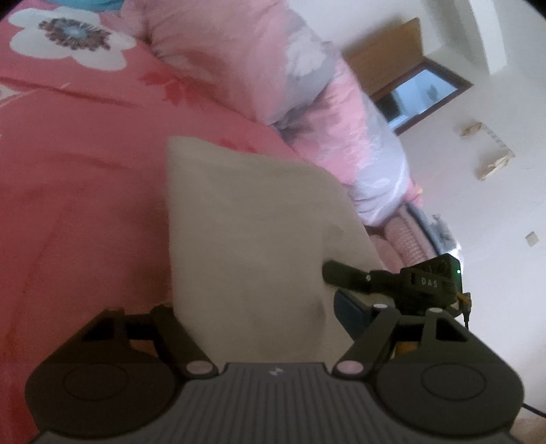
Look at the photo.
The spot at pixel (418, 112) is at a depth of 1.974 m.
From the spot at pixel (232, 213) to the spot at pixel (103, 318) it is 0.095 m.
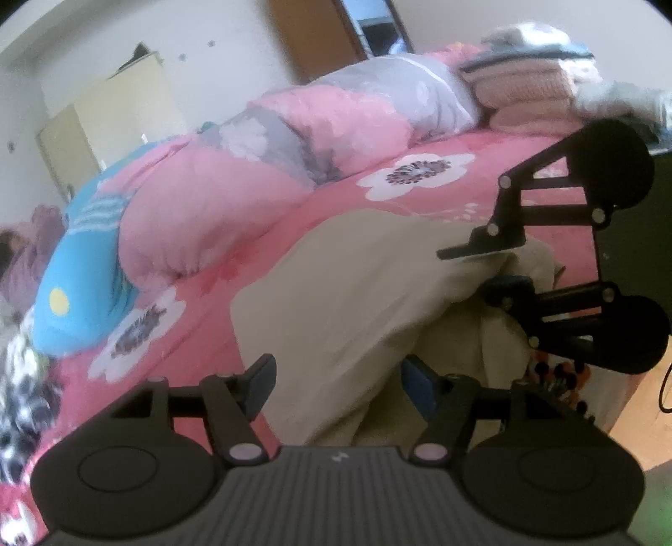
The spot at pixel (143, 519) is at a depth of 0.035 m.
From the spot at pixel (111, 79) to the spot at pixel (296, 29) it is 1.501 m.
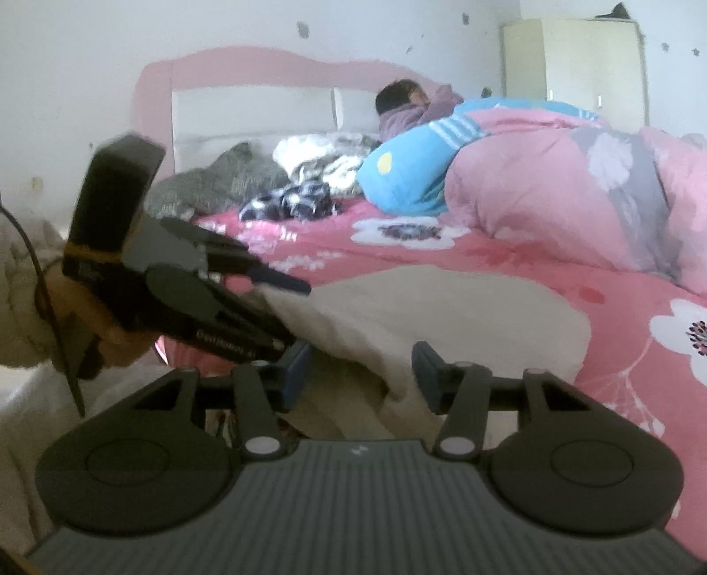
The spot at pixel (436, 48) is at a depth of 1.549 m.
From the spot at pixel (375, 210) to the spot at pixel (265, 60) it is 0.778 m.
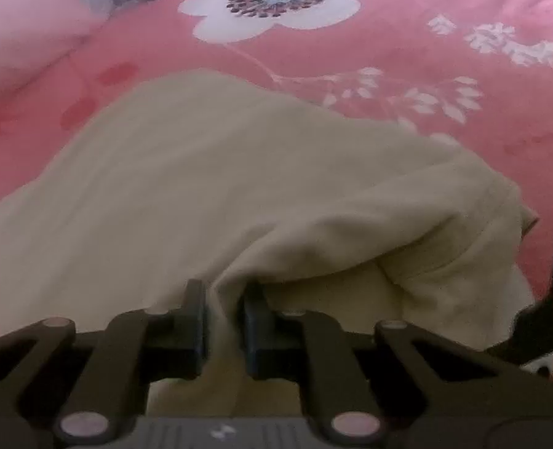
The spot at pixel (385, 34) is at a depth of 0.404 m.
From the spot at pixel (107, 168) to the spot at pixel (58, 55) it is 0.360 m.
